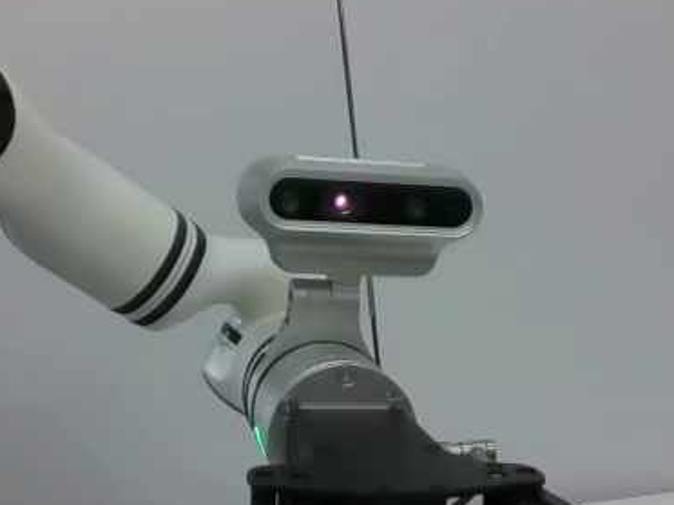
* **point (212, 123) range from camera:** 34.5 in
* **point (229, 424) range from camera:** 34.9 in
* **point (531, 335) range from camera:** 35.6 in
* **point (236, 40) range from camera:** 34.4 in
* **point (625, 241) range from camera:** 35.7 in
